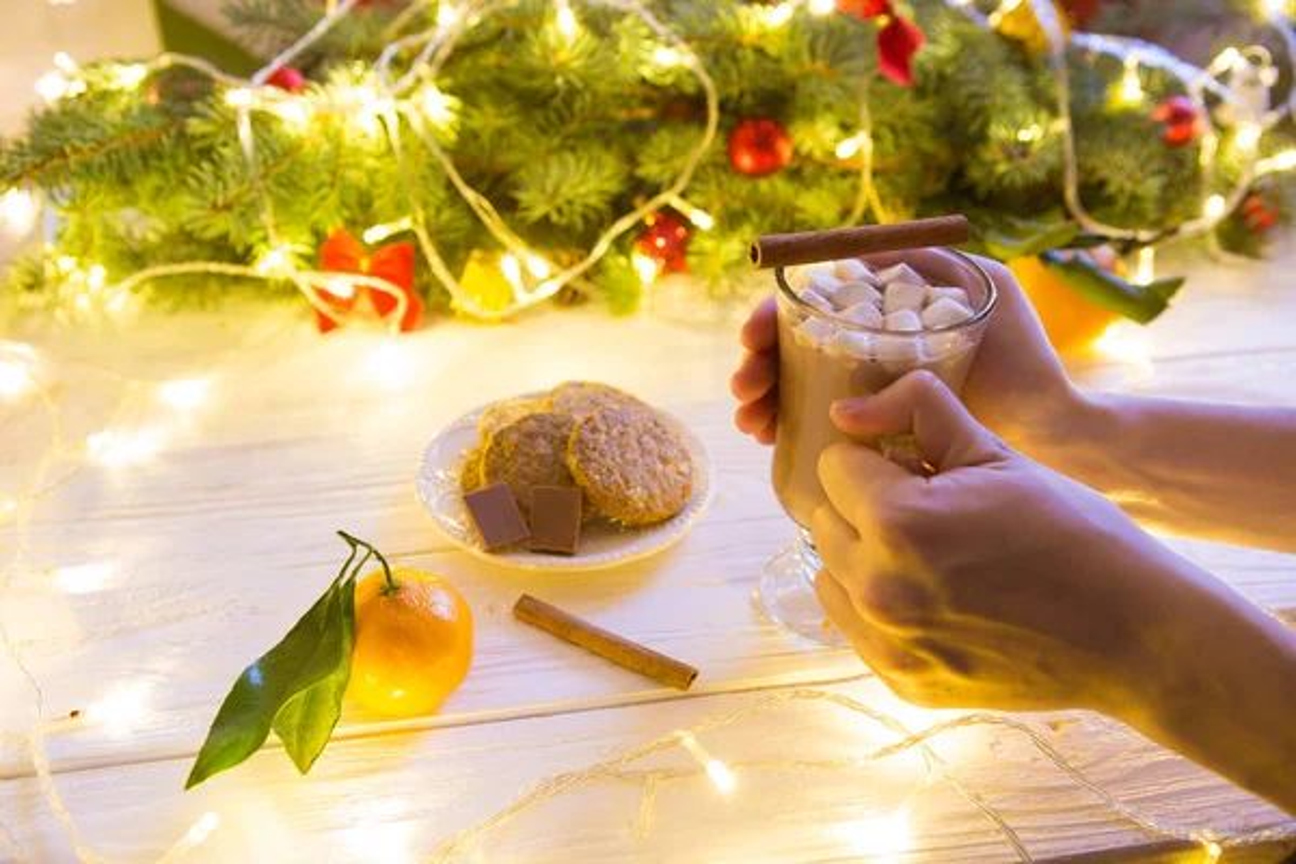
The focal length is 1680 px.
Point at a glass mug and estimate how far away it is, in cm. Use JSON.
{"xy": [834, 383], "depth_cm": 65.4}
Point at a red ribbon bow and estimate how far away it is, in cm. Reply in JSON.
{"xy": [370, 266], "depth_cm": 91.7}
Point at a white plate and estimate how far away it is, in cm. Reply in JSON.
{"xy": [592, 534], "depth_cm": 75.1}
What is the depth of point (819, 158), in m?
0.979
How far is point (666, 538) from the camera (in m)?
0.746
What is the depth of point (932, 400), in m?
0.603
